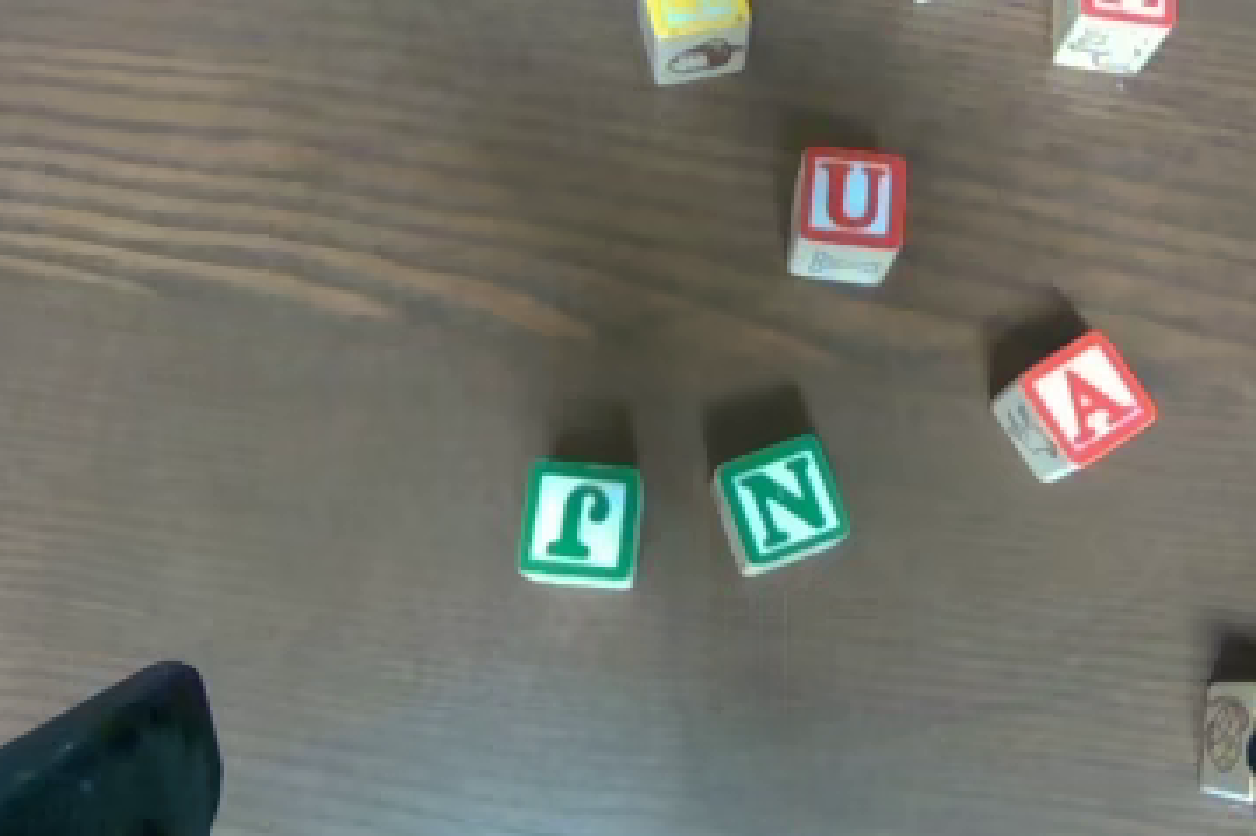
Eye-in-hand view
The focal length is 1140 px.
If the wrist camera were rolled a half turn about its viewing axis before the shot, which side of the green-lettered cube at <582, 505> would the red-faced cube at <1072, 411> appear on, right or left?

Left

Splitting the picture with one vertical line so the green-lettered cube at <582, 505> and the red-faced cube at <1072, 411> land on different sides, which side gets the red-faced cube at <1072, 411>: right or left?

Right

